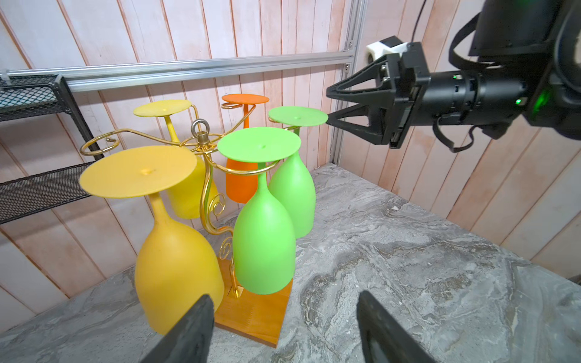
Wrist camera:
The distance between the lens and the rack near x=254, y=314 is 0.37 m.
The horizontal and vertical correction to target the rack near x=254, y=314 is 0.06 m to the left and 0.28 m down.
